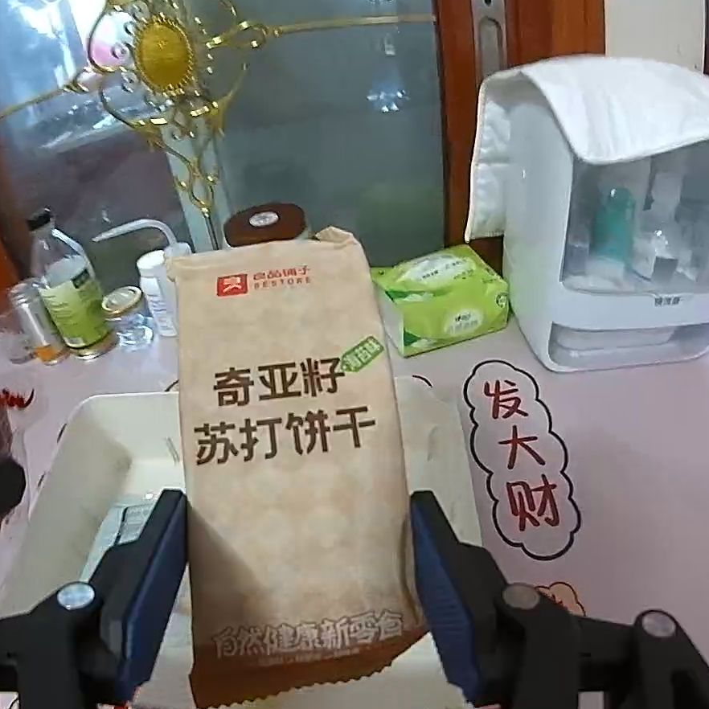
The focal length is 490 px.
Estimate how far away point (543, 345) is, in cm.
43.6
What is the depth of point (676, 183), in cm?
31.4
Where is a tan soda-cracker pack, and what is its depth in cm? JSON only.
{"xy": [296, 455], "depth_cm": 11.8}
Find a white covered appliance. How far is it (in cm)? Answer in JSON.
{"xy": [633, 222], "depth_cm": 35.5}
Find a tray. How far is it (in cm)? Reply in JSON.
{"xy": [87, 455], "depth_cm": 40.1}
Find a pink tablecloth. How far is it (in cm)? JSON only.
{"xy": [698, 463], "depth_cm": 34.2}
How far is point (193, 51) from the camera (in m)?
0.439
